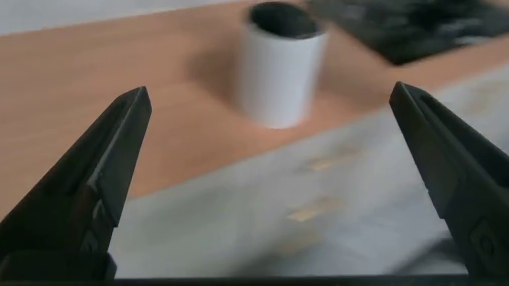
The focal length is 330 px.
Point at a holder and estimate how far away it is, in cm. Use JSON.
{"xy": [277, 66], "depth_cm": 53.7}
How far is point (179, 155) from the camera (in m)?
0.56
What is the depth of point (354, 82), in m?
0.78
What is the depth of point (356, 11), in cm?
108.1
